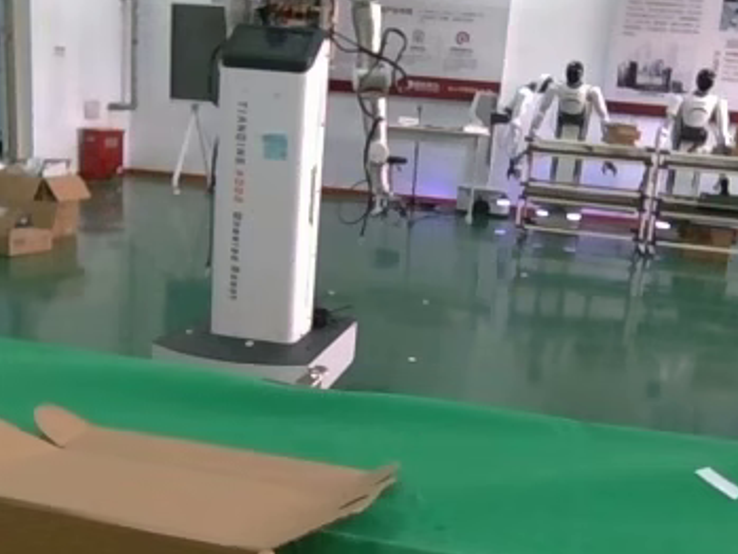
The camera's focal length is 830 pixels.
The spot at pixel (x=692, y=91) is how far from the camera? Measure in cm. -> about 621.6 cm
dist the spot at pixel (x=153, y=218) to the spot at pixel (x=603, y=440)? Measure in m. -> about 5.580 m
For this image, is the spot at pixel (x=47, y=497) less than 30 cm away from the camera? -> no
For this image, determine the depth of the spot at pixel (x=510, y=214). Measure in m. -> about 6.356 m
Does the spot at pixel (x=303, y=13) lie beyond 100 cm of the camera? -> yes
